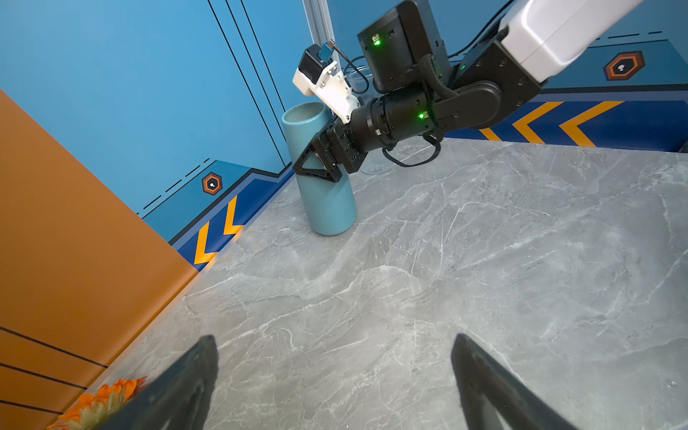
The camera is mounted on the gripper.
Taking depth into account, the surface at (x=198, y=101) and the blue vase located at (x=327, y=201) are thirty-two centimetres apart.
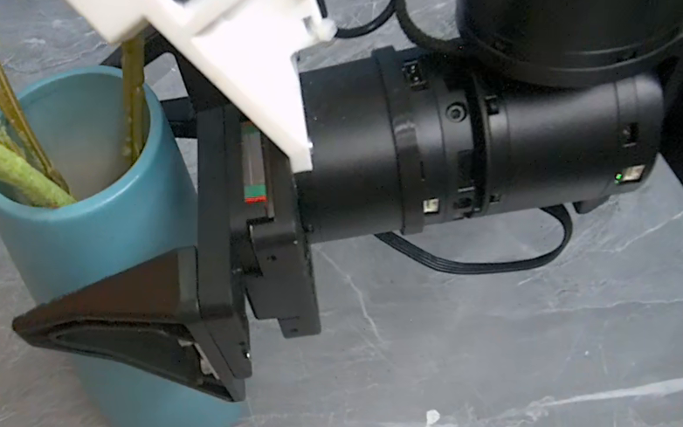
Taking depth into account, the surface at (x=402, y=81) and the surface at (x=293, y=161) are four centimetres apart.
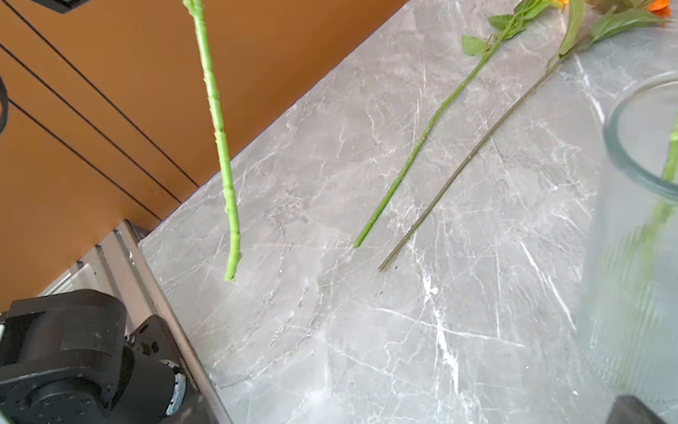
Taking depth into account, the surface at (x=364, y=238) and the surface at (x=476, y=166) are fourteen centimetres apart.
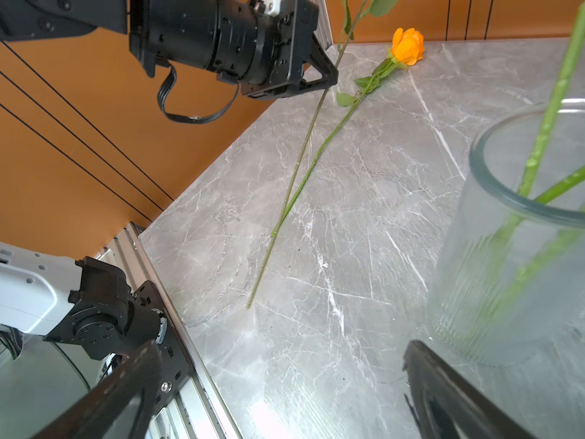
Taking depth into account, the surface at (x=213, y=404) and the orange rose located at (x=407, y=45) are sixty-five centimetres apart.
